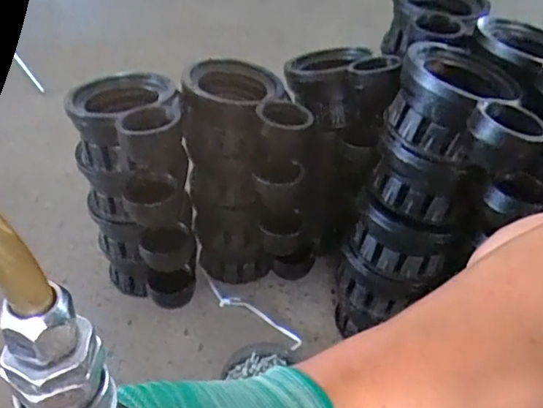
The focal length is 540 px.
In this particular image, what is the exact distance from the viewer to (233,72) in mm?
814

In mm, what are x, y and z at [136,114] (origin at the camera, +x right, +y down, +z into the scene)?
(-163, -108, 651)

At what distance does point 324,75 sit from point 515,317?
22.84 inches

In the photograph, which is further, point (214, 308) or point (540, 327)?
point (214, 308)

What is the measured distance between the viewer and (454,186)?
65.8 centimetres

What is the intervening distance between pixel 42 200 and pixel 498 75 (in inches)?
34.32

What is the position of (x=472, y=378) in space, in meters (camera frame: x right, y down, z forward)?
(0.095, 0.082, 0.254)

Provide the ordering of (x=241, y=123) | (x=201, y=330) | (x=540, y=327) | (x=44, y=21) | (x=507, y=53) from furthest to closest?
(x=44, y=21) > (x=201, y=330) > (x=241, y=123) > (x=507, y=53) > (x=540, y=327)

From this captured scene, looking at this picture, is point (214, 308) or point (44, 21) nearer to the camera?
point (214, 308)

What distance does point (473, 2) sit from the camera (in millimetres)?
855

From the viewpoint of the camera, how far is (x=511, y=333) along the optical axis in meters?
0.26

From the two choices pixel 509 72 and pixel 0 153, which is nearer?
pixel 509 72

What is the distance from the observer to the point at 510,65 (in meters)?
0.66

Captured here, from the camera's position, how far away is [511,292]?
271 mm

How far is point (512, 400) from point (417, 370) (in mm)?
50

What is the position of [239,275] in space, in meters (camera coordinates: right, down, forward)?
(-0.054, 0.122, 0.922)

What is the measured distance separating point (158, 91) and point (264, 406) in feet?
1.89

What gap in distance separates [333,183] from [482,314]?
0.60m

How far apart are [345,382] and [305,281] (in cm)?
69.5

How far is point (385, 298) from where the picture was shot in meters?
0.77

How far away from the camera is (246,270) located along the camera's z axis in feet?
3.11

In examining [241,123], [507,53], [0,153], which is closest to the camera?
[507,53]

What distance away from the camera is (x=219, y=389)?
239mm
